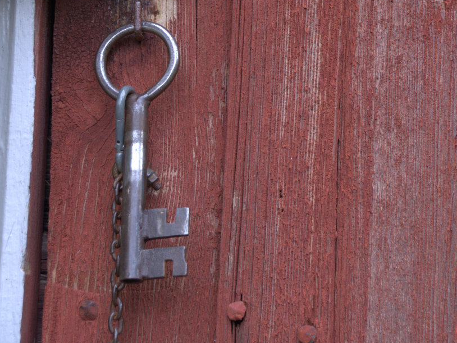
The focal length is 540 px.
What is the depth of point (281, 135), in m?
0.350
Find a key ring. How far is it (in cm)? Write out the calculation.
Location: (125, 33)
Edge pixels: (95, 65), (178, 53)
Apparent span = √((178 - 95)² + (65 - 53)²) = 84 px
Real span ≈ 5.2 cm
Depth = focal length × real span / apparent span = 540 × 5.2 / 84 = 33.4 cm
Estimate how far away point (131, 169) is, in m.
0.321
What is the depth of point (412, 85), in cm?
35.4
